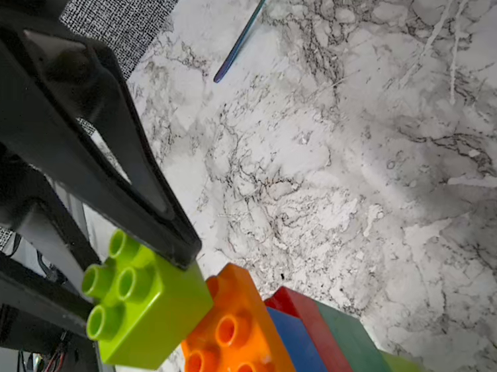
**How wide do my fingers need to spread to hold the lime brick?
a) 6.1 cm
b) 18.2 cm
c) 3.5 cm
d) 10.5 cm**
c

